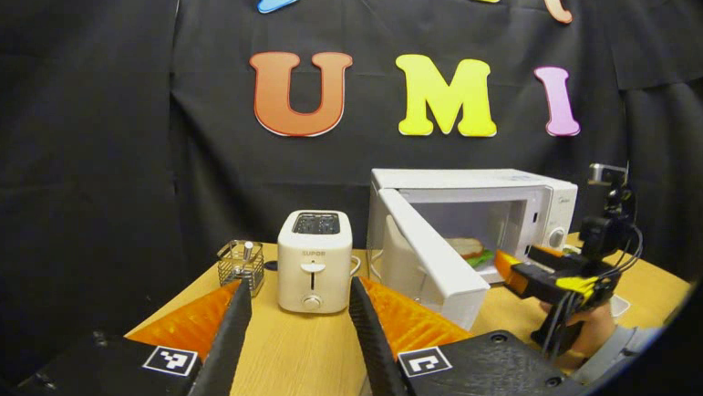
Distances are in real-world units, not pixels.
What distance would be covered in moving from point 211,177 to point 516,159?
95.7cm

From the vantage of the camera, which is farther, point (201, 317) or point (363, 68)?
point (363, 68)

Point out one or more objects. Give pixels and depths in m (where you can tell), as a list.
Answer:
- wooden table (284, 390)
- sandwich (469, 246)
- microwave (471, 203)
- white toaster (315, 260): 0.422 m
- small wire basket (241, 265)

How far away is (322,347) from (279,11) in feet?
3.208

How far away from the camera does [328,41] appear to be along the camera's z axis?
2.475 feet

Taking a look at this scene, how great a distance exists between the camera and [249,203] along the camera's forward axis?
81.3 centimetres

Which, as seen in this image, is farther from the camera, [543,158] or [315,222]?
[543,158]

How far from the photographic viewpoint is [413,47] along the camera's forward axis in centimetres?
78.0

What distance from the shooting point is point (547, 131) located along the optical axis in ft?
2.629

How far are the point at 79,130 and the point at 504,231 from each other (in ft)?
3.113

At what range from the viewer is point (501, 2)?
730 mm

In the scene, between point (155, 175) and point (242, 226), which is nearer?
point (155, 175)

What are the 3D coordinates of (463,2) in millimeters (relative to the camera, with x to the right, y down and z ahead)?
(430, -733, 740)

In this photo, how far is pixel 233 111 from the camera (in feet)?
2.434

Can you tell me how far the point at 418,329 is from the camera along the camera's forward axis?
100 millimetres

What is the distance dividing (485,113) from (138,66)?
1033 millimetres

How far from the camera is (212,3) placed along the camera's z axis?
64.8 cm

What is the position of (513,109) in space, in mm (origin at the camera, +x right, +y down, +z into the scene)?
(546, -301, 811)
